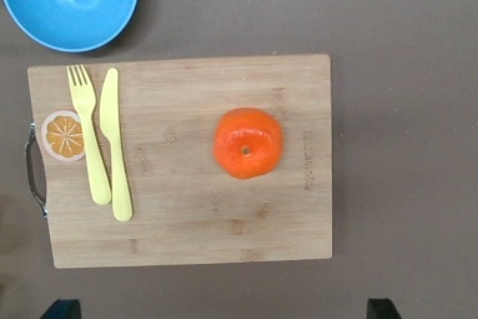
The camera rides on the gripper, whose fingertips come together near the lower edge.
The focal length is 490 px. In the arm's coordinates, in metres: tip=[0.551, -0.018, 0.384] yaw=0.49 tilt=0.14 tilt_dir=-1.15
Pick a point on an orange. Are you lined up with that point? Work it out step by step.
Orange: pixel (247, 139)
Spot straight below the gripper: (249, 108)
Error right in the image ~ -0.001 m
Error up in the image ~ -0.023 m
Image right, in the arm's axes = (cos(yaw), sin(yaw)) = (cos(0.49), sin(0.49)) = (0.882, 0.471)
Image up, in the arm's axes = (-sin(yaw), cos(yaw)) = (-0.471, 0.882)
Move = error right * image right + error up * image up = -0.001 * (0.882, 0.471) + (-0.023) * (-0.471, 0.882) = (0.010, -0.021) m
Target = tip + move = (0.551, -0.018) + (0.010, -0.021) = (0.561, -0.039) m
Length of the move = sqrt(0.010**2 + (-0.021)**2) = 0.023 m
Lined up (within 0.02 m)? 0.023 >= 0.02, so no
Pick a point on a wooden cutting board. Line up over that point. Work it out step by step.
Wooden cutting board: pixel (197, 215)
Spot straight below the gripper: (249, 108)
Error right in the image ~ -0.063 m
Error up in the image ~ -0.126 m
Image right, in the arm's axes = (cos(yaw), sin(yaw)) = (cos(0.49), sin(0.49)) = (0.882, 0.471)
Image up, in the arm's axes = (-sin(yaw), cos(yaw)) = (-0.471, 0.882)
Move = error right * image right + error up * image up = -0.063 * (0.882, 0.471) + (-0.126) * (-0.471, 0.882) = (0.004, -0.141) m
Target = tip + move = (0.551, -0.018) + (0.004, -0.141) = (0.555, -0.159) m
Length of the move = sqrt(0.004**2 + (-0.141)**2) = 0.141 m
Lined up before the move (within 0.02 m)? 0.141 >= 0.02, so no
